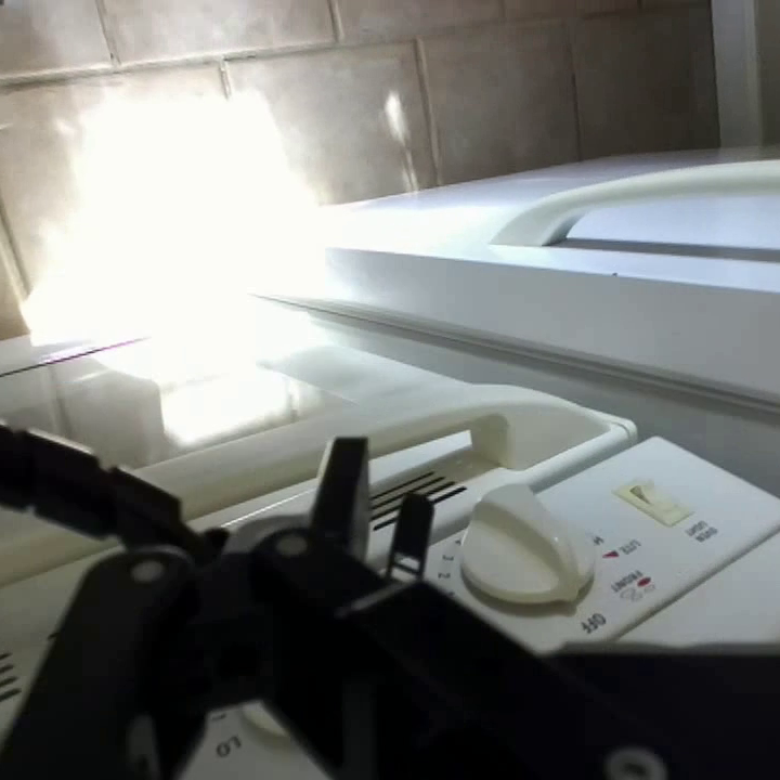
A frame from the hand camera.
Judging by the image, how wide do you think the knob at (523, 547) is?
3.6 centimeters
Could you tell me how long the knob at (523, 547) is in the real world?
5.1 centimeters
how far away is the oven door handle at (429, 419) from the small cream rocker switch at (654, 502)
10.3 centimeters
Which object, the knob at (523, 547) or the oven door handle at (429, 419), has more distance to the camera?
The oven door handle
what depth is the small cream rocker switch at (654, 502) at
34.0 centimeters
